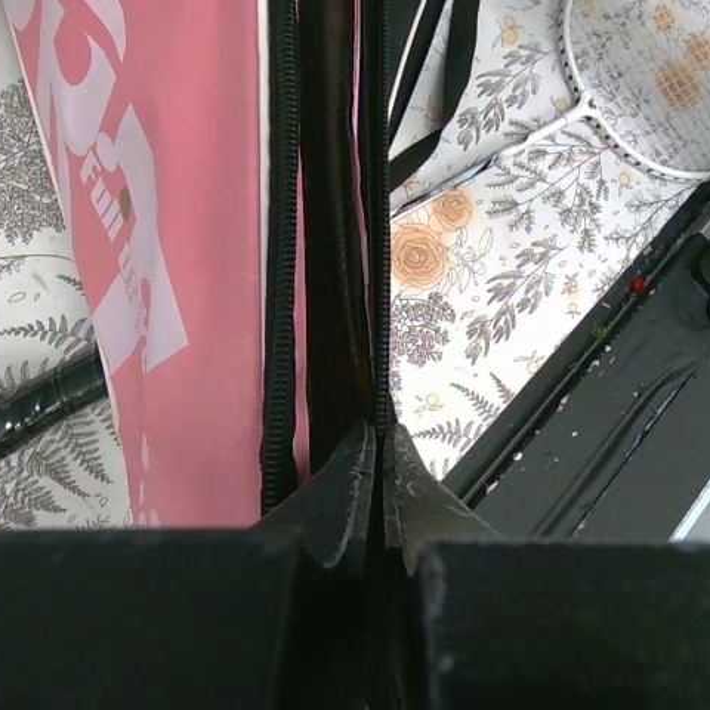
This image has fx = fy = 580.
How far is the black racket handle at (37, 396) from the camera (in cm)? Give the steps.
Actual size ≈ 2.4 cm
Endpoints: (29, 380), (52, 423)
Size in the image = √((52 - 29)² + (423 - 380)²) = 49 px
Depth = focal length · actual size / size in the image = 580 · 2.4 / 49 = 28.4 cm
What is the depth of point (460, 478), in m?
0.355
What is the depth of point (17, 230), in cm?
30.3
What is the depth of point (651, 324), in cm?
40.3
